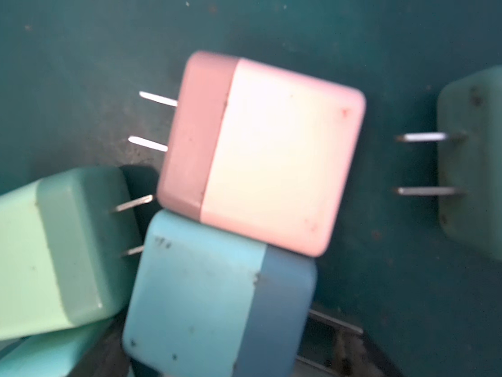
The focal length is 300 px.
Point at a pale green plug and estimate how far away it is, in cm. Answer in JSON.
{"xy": [35, 253], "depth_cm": 8.9}
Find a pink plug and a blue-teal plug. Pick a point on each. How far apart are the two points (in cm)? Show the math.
Pink plug: pixel (267, 156), depth ≈ 7.5 cm
Blue-teal plug: pixel (211, 310), depth ≈ 7.5 cm
Difference in the image plane ≈ 3.8 cm
Depth difference = 7.5 − 7.5 = 0.0 cm
Distance = √(difference in the image plane² + depth difference²) = √(3.8² + 0.0²) = 3.8 cm
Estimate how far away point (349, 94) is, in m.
0.073
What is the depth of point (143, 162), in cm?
10.8
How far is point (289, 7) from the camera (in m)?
0.099
